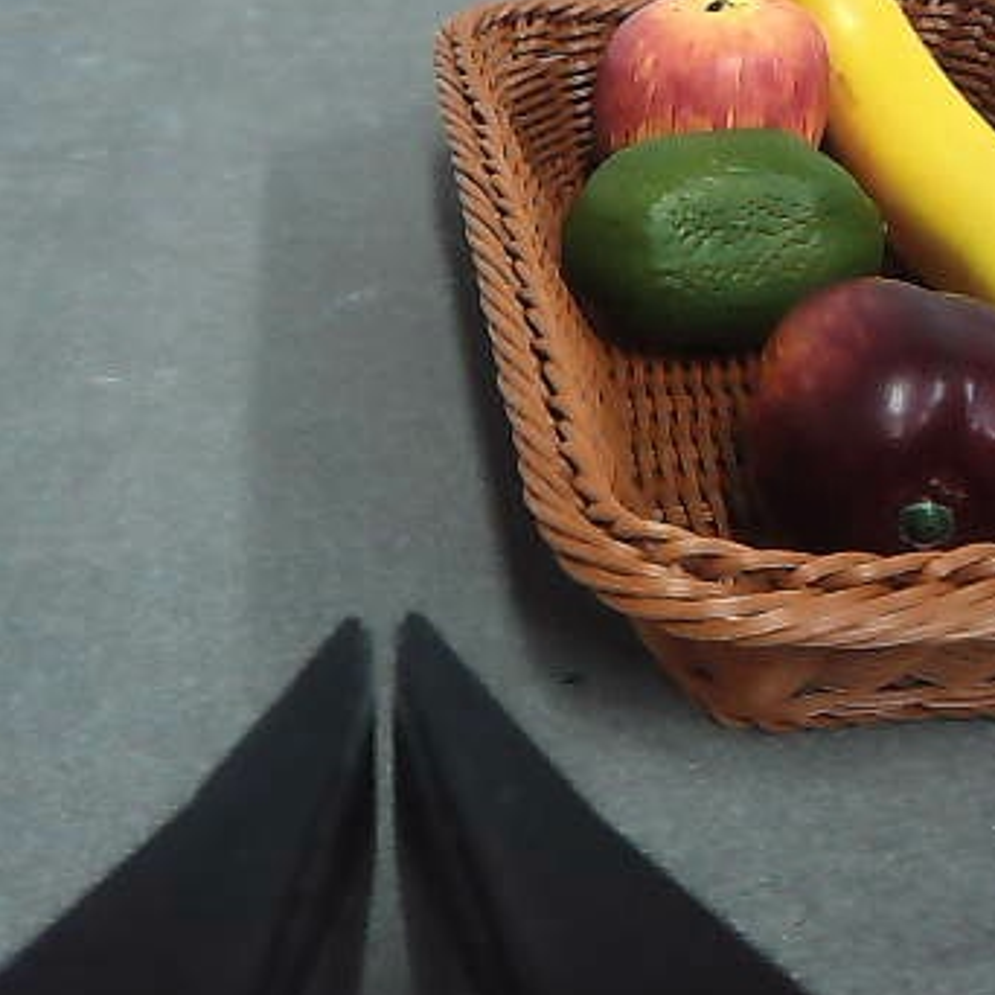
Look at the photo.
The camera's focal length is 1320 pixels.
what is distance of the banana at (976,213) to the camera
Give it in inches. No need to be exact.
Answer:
13 inches
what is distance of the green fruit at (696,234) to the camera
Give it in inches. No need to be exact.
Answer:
13 inches
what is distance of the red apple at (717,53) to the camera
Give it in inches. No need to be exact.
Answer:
15 inches
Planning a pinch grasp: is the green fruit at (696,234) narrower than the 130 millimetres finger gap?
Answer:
yes
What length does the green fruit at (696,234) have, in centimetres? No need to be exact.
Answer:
8 centimetres
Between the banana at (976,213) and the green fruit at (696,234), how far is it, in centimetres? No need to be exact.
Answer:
8 centimetres
